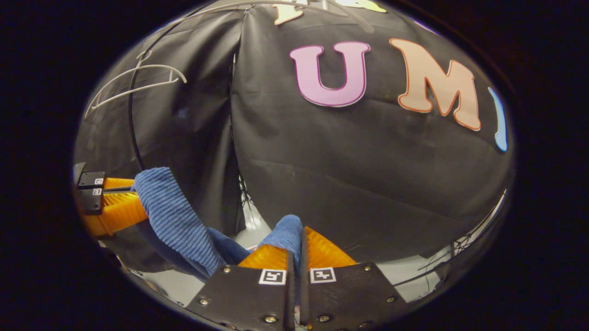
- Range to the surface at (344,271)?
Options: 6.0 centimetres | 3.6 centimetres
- 6.0 centimetres
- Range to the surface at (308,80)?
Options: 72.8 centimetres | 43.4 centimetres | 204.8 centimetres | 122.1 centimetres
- 43.4 centimetres
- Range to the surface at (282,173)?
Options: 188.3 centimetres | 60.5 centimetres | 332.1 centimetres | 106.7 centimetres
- 60.5 centimetres
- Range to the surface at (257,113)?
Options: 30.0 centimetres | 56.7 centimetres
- 56.7 centimetres
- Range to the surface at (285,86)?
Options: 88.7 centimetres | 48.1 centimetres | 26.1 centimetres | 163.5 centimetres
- 48.1 centimetres
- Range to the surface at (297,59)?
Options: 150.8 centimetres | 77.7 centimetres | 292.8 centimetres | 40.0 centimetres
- 40.0 centimetres
